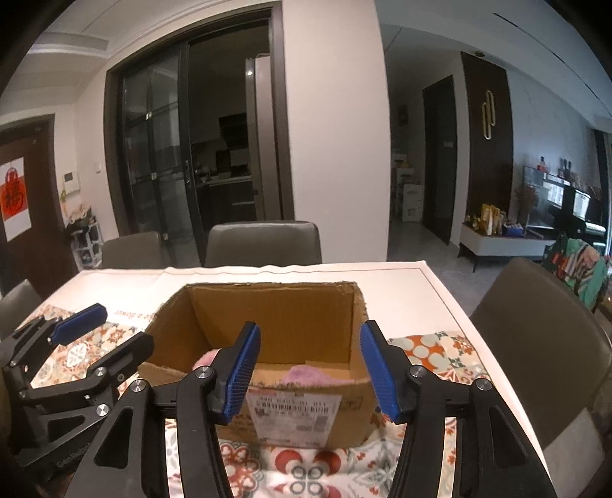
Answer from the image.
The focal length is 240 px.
> Figure out whether the white shipping label seen at x=293, y=416 or the mauve cloth seen at x=318, y=375 is nearer the camera.
The nearer one is the white shipping label.
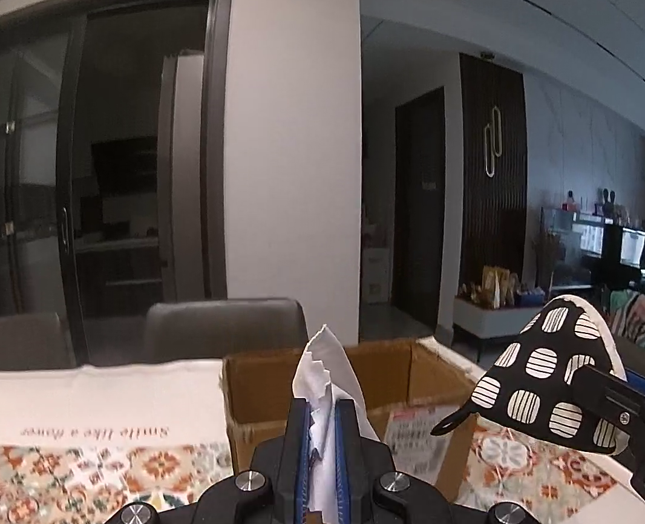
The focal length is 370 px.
> Figure out whether the open cardboard box seen at x=260, y=394 or the spot at pixel x=619, y=190 is nearer the camera.
The nearer one is the open cardboard box seen at x=260, y=394.
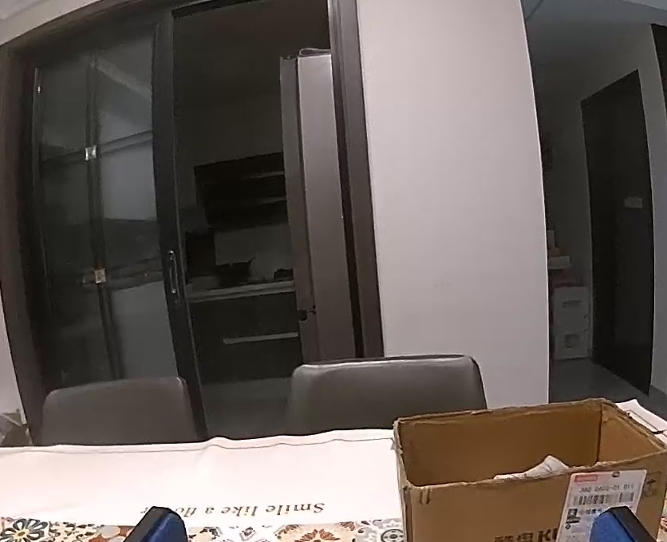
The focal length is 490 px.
> Figure out whether the spot at pixel x=159, y=312 or the open cardboard box seen at x=522, y=516 is nearer the camera.
The nearer one is the open cardboard box seen at x=522, y=516.
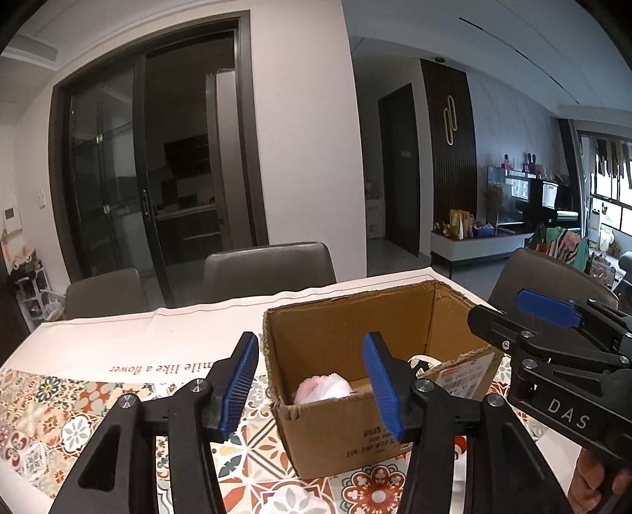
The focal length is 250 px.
> Figure out whether the open cardboard box seen at x=339, y=430 or the spot at pixel x=215, y=458 is nearer the camera.
The nearer one is the open cardboard box seen at x=339, y=430.
